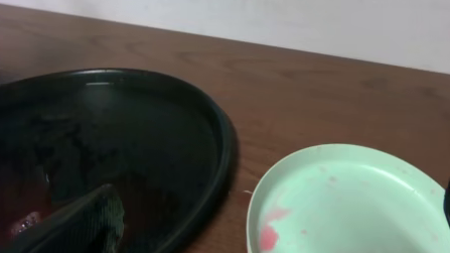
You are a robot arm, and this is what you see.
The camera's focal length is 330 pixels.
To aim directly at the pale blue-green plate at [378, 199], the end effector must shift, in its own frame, down.
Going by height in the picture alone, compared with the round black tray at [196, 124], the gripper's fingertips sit lower.
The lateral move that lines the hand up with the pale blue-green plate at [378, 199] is 9.6 cm to the right.
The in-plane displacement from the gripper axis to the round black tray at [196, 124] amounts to 9.8 cm to the left and 14.1 cm down.
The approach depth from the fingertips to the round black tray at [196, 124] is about 27.9 cm.
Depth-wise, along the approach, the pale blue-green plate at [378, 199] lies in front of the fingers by 16.3 cm.
